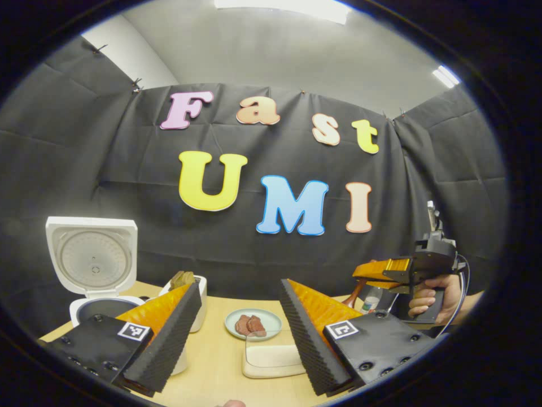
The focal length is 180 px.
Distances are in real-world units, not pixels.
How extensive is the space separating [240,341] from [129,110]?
1.603 m

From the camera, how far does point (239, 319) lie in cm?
58.3

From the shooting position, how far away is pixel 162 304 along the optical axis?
9.1cm

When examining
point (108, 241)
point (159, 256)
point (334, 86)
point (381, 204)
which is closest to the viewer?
point (108, 241)

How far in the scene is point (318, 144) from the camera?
3.130 feet

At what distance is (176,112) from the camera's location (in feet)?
2.862

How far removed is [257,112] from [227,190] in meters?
0.566

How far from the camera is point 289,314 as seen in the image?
4.52 inches

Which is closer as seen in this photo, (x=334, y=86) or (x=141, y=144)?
(x=141, y=144)

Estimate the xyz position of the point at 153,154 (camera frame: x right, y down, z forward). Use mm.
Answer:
(-641, -322, 811)

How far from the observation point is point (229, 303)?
732mm

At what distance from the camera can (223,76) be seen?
78.52 inches

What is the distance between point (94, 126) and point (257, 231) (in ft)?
3.938

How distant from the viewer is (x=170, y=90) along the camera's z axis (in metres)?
0.889

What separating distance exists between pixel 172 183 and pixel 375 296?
3.628 feet

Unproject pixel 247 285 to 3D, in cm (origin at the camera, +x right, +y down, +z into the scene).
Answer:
(-10.9, 49.8, 87.3)

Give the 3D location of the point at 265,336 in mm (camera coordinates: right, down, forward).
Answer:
(12, 525, 473)

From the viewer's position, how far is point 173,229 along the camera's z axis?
80.1 centimetres

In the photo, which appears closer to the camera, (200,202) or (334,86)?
(200,202)

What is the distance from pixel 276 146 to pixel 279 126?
0.143 metres

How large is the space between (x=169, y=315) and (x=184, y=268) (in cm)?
87.9

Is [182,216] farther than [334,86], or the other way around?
[334,86]

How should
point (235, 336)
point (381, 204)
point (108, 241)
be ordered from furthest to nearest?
point (381, 204)
point (235, 336)
point (108, 241)
